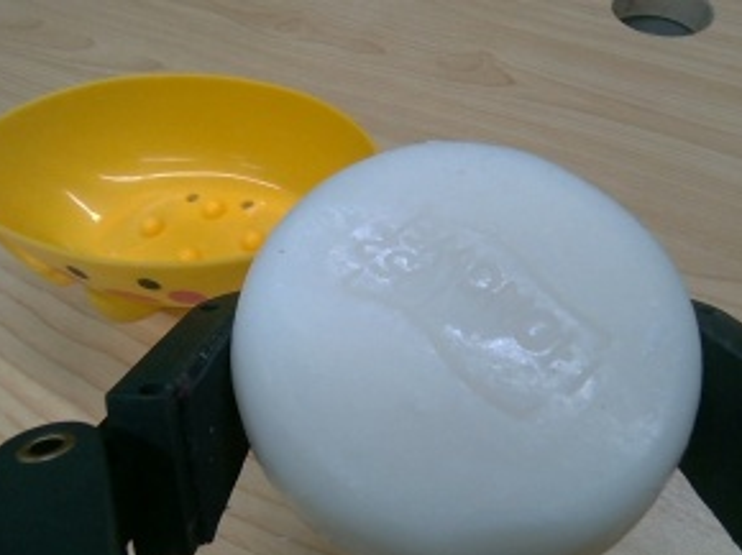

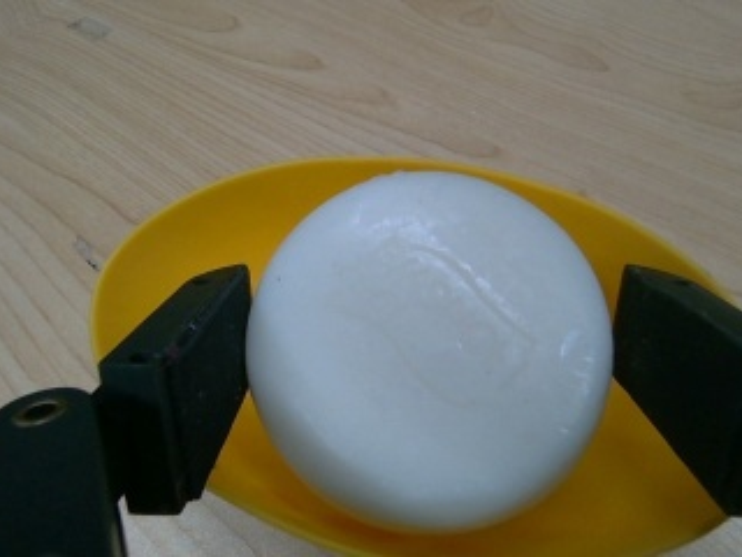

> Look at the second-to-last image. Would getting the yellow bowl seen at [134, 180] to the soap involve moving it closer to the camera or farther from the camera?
closer
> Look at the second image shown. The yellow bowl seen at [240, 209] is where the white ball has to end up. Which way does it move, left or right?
left
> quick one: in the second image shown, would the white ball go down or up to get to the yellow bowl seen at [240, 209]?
up
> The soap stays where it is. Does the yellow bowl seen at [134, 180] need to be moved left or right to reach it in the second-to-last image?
right
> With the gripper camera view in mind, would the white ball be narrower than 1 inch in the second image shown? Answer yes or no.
no
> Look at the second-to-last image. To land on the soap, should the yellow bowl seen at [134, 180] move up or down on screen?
down
